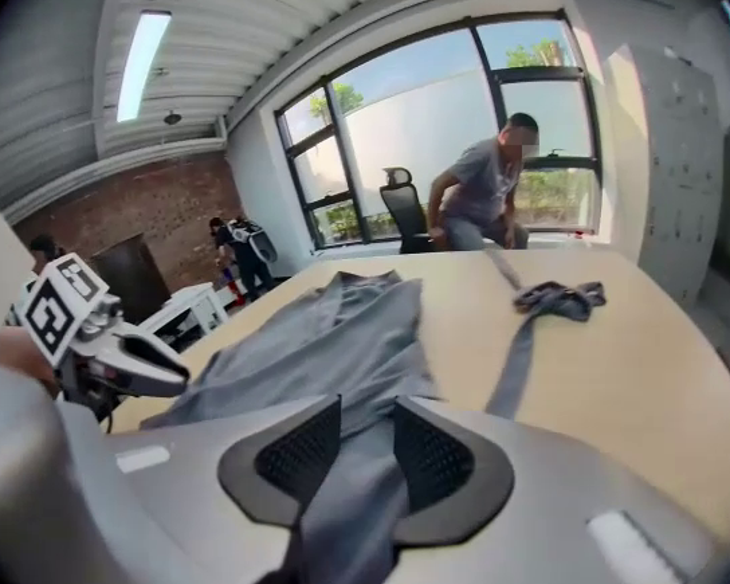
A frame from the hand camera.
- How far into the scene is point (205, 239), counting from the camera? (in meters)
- That's 2.486m.
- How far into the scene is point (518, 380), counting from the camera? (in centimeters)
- I'd estimate 16.8cm.
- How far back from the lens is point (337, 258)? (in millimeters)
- Maybe 2504mm.
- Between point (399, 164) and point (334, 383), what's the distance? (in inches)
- About 89.1in.
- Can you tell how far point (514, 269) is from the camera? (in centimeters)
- Somewhere near 37.0cm.
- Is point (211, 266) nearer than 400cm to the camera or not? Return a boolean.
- true
